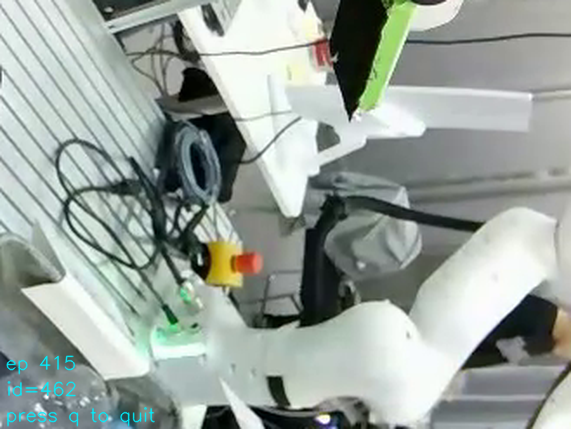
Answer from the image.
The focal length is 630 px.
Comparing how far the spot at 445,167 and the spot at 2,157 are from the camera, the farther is the spot at 445,167.
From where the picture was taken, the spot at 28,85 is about twenty-nine inches away.
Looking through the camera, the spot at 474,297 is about thirty-two inches away.
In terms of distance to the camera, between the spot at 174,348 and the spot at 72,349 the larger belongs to the spot at 174,348.
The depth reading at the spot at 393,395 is thirty-one inches.
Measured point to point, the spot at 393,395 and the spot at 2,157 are twenty-two inches apart.
